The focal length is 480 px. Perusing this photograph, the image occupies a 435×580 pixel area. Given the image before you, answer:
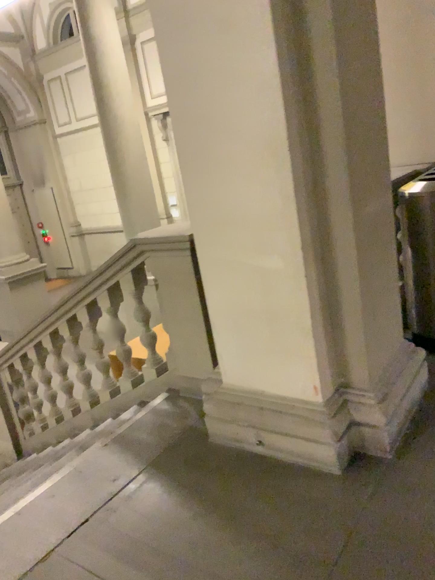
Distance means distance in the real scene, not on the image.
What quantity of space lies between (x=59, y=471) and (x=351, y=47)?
2.36m

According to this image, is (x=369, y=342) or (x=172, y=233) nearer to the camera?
(x=369, y=342)

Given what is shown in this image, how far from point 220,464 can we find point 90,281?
159 cm

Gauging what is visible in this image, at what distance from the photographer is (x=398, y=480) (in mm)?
1945

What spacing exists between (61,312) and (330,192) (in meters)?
2.37

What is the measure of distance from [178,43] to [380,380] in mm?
1685

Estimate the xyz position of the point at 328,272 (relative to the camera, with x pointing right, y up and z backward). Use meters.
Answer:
(0.48, 0.05, -2.08)

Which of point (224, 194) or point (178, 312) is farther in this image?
point (178, 312)

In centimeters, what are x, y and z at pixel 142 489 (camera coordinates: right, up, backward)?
(-33, -92, -217)

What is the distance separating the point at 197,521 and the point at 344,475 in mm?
635

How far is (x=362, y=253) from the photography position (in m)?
2.04

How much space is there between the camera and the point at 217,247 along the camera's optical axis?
2160mm

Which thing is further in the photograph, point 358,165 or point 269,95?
point 358,165

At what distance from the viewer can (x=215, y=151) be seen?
2016 millimetres

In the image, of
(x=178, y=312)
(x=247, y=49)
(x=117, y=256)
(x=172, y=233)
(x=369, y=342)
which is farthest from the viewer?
(x=117, y=256)

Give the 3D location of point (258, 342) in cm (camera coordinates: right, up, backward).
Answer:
(19, -27, -220)

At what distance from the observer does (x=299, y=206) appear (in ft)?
6.16

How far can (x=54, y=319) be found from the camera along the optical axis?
3.64 m

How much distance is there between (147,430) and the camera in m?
2.63

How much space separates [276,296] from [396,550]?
101 centimetres

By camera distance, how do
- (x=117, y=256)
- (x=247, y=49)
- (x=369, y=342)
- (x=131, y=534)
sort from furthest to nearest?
(x=117, y=256) → (x=369, y=342) → (x=131, y=534) → (x=247, y=49)

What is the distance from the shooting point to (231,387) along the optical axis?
2.39 m

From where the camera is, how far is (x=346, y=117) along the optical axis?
188 centimetres
